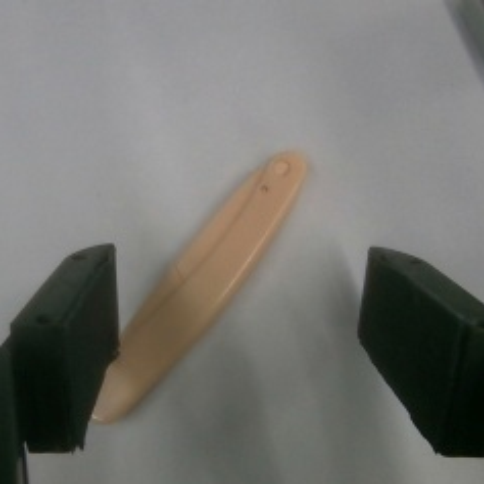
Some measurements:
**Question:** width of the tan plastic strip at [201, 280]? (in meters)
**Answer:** 0.017 m

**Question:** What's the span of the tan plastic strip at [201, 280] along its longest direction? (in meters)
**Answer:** 0.084 m

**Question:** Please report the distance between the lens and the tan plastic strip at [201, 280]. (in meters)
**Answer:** 0.110 m

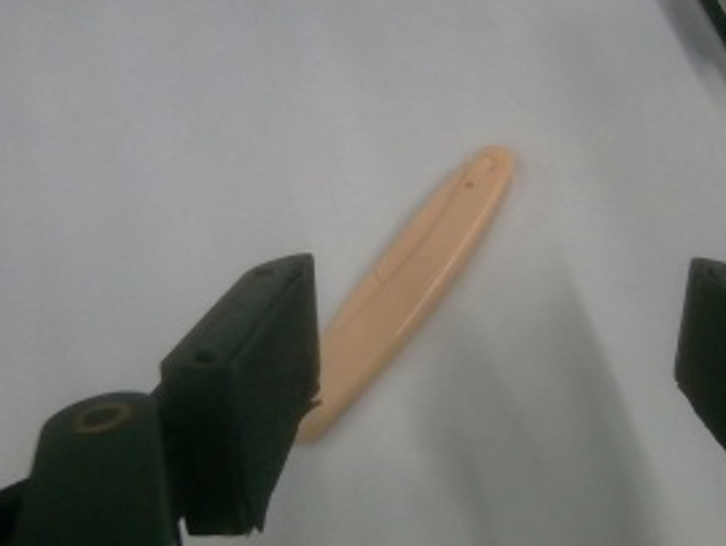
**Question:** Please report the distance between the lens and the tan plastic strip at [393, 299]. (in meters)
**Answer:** 0.130 m

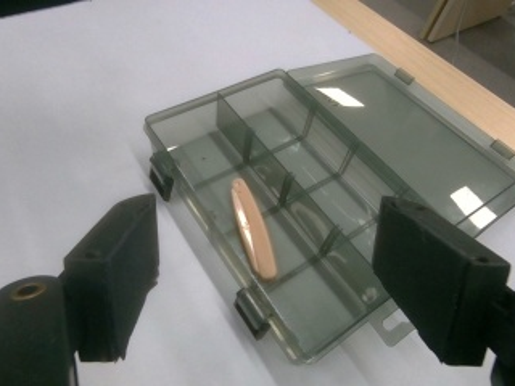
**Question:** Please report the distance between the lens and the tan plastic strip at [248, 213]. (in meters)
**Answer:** 0.253 m

